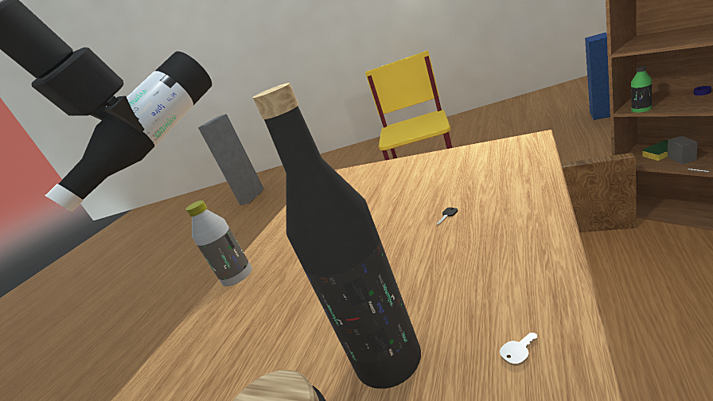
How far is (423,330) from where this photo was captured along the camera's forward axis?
422mm

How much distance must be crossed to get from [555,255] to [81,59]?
0.568 m

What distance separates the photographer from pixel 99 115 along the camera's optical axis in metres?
0.457

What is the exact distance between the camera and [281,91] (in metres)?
0.270

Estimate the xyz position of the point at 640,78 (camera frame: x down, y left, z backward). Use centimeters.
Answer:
(-46.3, -107.6, -140.8)

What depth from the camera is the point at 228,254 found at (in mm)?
629

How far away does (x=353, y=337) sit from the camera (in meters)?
0.345

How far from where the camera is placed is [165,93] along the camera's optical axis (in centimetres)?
45.7

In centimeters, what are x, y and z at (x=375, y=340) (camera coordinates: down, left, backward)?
(13.1, -1.7, -34.5)

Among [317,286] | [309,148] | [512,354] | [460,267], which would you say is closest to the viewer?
[309,148]

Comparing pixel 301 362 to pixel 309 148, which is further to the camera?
pixel 301 362

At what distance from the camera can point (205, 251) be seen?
0.618m

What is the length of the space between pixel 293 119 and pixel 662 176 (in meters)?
2.053

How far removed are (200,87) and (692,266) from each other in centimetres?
172.3

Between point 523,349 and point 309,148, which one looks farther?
point 523,349

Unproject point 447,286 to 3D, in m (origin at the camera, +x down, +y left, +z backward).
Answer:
(0.109, -0.116, -0.471)

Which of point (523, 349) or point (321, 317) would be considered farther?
point (321, 317)

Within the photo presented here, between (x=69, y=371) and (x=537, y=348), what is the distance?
2.640 meters

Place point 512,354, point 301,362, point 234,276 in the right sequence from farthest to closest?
1. point 234,276
2. point 301,362
3. point 512,354

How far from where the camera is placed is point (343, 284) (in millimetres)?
315

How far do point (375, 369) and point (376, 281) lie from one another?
0.330 feet

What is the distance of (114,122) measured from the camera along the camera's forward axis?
0.429 m

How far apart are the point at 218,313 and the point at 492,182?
51.1 centimetres
